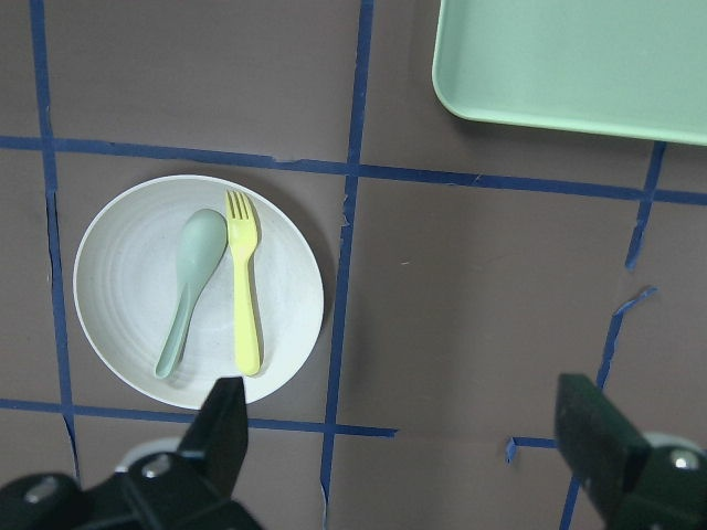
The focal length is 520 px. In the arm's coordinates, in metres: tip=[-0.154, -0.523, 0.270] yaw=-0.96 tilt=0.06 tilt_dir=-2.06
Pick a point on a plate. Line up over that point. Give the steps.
Plate: at (126, 265)
Where the gripper would land: (375, 226)
Gap right in the picture ≈ -0.204 m
Gap up in the picture ≈ -0.028 m
Picture right, in the arm's axes = (cos(yaw), sin(yaw)) = (cos(-0.96), sin(-0.96)) = (0.574, -0.819)
Picture up, in the arm's axes = (-sin(yaw), cos(yaw)) = (0.819, 0.574)
Move = gap right * picture right + gap up * picture up = -0.204 * (0.574, -0.819) + (-0.028) * (0.819, 0.574) = (-0.140, 0.151) m
New position = tip + move = (-0.154, -0.523) + (-0.140, 0.151) = (-0.294, -0.372) m
Length of the move = sqrt((-0.140)^2 + 0.151^2) = 0.206 m
Lined up to begin with (within 0.02 m)? 0.206 >= 0.02, so no
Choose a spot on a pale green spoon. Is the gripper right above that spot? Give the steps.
Pale green spoon: at (202, 240)
Where the gripper would land: (375, 226)
Gap right in the picture ≈ -0.138 m
Gap up in the picture ≈ -0.007 m
Picture right, in the arm's axes = (cos(yaw), sin(yaw)) = (cos(-0.96), sin(-0.96)) = (0.574, -0.819)
Picture up, in the arm's axes = (-sin(yaw), cos(yaw)) = (0.819, 0.574)
Move = gap right * picture right + gap up * picture up = -0.138 * (0.574, -0.819) + (-0.007) * (0.819, 0.574) = (-0.085, 0.109) m
New position = tip + move = (-0.154, -0.523) + (-0.085, 0.109) = (-0.239, -0.414) m
Length of the move = sqrt((-0.085)^2 + 0.109^2) = 0.138 m
Lined up (within 0.02 m)? 0.138 >= 0.02, so no
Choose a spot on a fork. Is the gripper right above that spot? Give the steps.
Fork: at (239, 209)
Where the gripper would land: (375, 226)
Gap right in the picture ≈ -0.108 m
Gap up in the picture ≈ 0.017 m
Picture right, in the arm's axes = (cos(yaw), sin(yaw)) = (cos(-0.96), sin(-0.96)) = (0.574, -0.819)
Picture up, in the arm's axes = (-sin(yaw), cos(yaw)) = (0.819, 0.574)
Move = gap right * picture right + gap up * picture up = -0.108 * (0.574, -0.819) + 0.017 * (0.819, 0.574) = (-0.048, 0.098) m
New position = tip + move = (-0.154, -0.523) + (-0.048, 0.098) = (-0.202, -0.425) m
Length of the move = sqrt((-0.048)^2 + 0.098^2) = 0.109 m
Lined up (within 0.02 m)? 0.109 >= 0.02, so no
